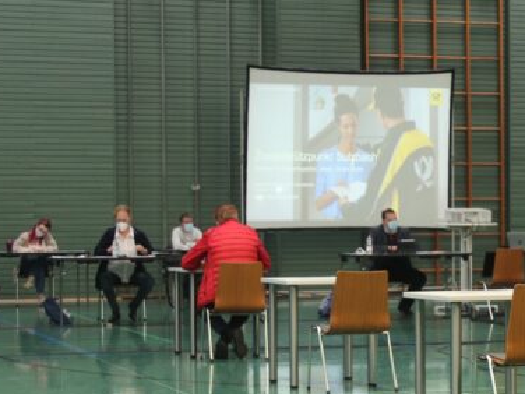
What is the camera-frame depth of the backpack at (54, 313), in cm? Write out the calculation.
Edge pixels: (46, 297), (69, 325)
Actual size across the line of sight ~ 35.8 cm
Size in pixels = sqrt((69 - 46)**2 + (325 - 297)**2) = 36 px
Focal length ~ 1390 px
Depth = focal length * actual size / size in pixels = 1390 * 35.8 / 36 = 1382.3 cm
